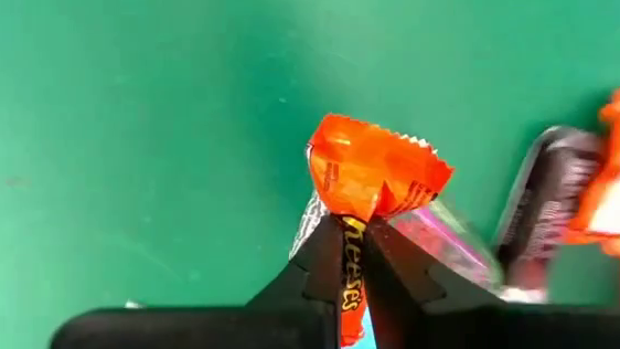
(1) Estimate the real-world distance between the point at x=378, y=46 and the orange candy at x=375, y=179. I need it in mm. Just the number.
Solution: 69
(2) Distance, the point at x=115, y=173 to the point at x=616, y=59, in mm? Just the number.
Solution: 219
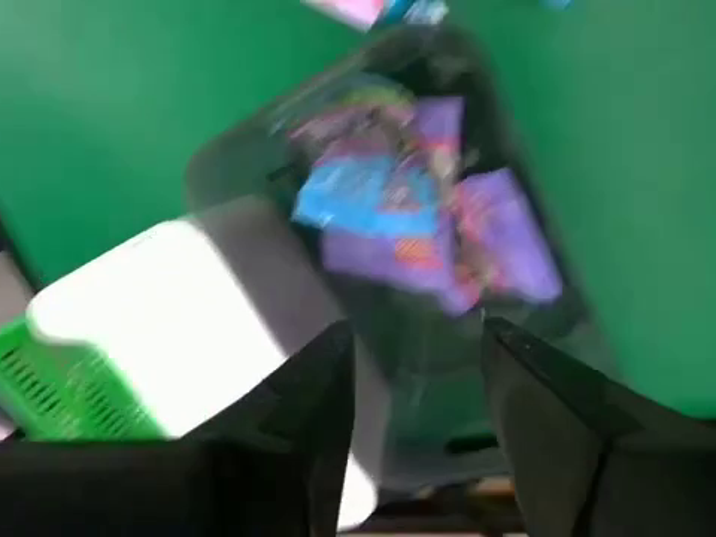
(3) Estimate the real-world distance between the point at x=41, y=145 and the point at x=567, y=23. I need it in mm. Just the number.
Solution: 325
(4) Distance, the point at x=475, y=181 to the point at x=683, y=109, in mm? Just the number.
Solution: 101
